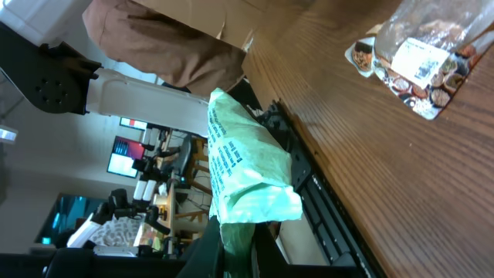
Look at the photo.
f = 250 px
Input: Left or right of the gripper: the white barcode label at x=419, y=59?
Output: right
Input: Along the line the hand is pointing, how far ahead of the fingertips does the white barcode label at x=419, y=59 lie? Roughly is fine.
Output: 22 cm
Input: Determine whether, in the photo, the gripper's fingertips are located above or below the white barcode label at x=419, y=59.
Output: below
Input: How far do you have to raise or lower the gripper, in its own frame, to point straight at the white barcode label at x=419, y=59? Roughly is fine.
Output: up 4 cm
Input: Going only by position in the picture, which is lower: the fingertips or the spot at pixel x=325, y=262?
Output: the spot at pixel x=325, y=262
